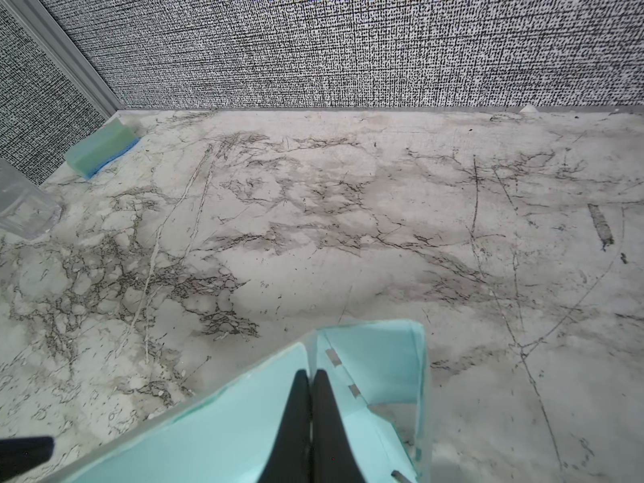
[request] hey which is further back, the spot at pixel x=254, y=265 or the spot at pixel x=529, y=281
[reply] the spot at pixel x=254, y=265
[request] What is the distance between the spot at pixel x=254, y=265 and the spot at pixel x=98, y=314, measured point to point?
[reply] 19.0 centimeters
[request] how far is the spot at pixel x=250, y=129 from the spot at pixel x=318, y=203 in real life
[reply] 20.2 centimeters
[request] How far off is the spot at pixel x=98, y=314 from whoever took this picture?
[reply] 30.3 centimeters
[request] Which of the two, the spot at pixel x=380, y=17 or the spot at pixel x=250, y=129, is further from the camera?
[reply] the spot at pixel x=250, y=129
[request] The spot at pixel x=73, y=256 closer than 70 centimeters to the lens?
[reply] yes
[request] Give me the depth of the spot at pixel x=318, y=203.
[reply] 31.9 centimeters
